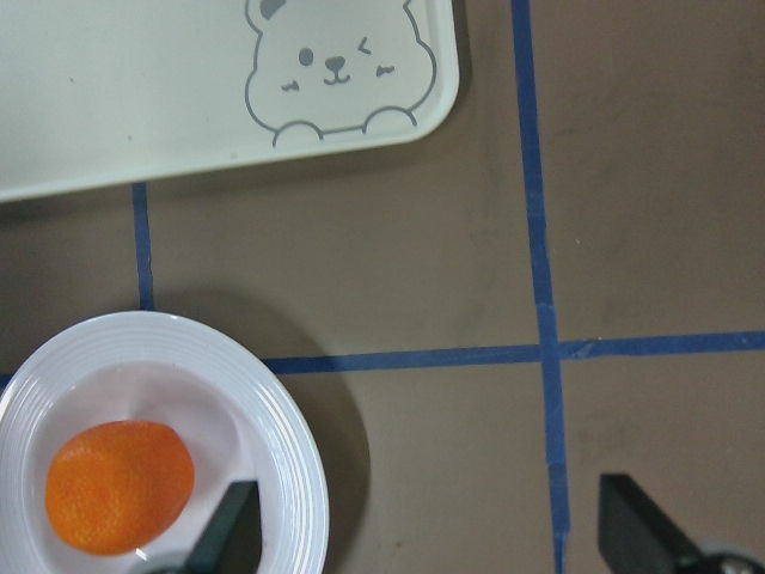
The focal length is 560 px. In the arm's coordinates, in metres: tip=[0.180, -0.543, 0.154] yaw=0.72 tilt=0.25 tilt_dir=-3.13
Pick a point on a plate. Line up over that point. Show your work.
Plate: at (160, 367)
Spot straight below the gripper: (462, 400)
Offset right in the picture ≈ -0.176 m
Offset up in the picture ≈ 0.023 m
Picture right, in the arm's axes = (cos(yaw), sin(yaw)) = (cos(0.72), sin(0.72)) = (0.752, 0.659)
Picture up, in the arm's axes = (-sin(yaw), cos(yaw)) = (-0.659, 0.752)
Move = offset right · picture right + offset up · picture up = -0.176 · (0.752, 0.659) + 0.023 · (-0.659, 0.752) = (-0.148, -0.099) m
Goal = tip + move = (0.180, -0.543) + (-0.148, -0.099) = (0.032, -0.642) m
Length of the move = √((-0.148)² + (-0.099)²) = 0.178 m
Lined up before moving (within 0.02 m)? 0.178 ≥ 0.02, so no
